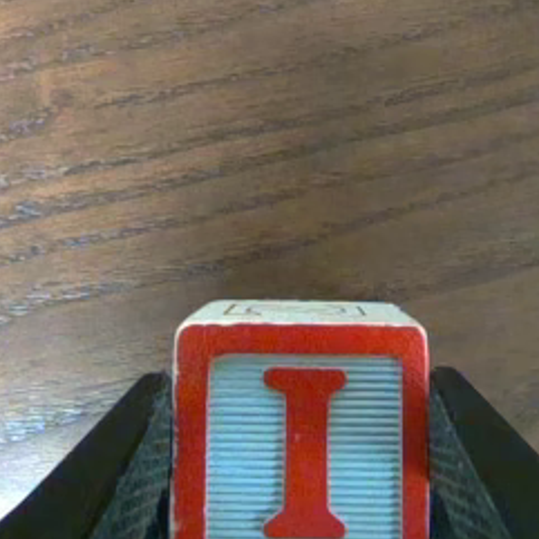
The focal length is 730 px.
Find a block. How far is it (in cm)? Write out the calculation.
Location: (303, 370)
Endpoints: (175, 433), (426, 433)
Span in the image = 426 - 175 = 251 px
Actual span ≈ 2.8 cm
Distance = focal length * actual span / span in the image = 730 * 2.8 / 251 = 8.1 cm
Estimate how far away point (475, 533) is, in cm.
6.0
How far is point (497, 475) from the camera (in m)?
0.067
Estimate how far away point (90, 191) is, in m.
0.117
